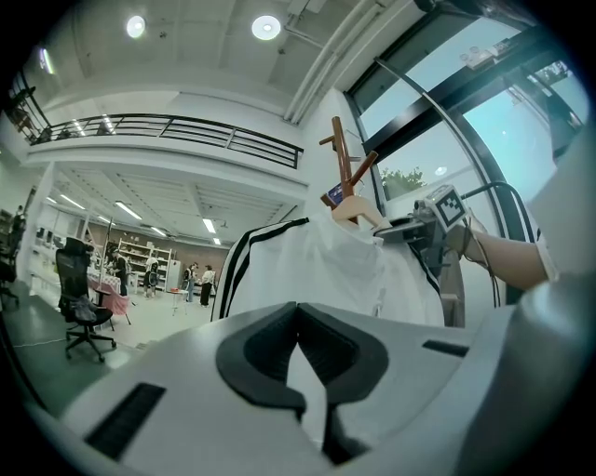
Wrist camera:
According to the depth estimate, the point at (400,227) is 25 cm from the camera.
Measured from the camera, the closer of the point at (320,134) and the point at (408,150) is the point at (408,150).
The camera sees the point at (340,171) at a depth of 35 cm.
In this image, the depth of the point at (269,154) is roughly 245 cm.
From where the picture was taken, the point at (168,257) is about 508 cm away.
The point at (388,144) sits 127 cm from the camera.
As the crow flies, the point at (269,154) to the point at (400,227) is 278 cm.
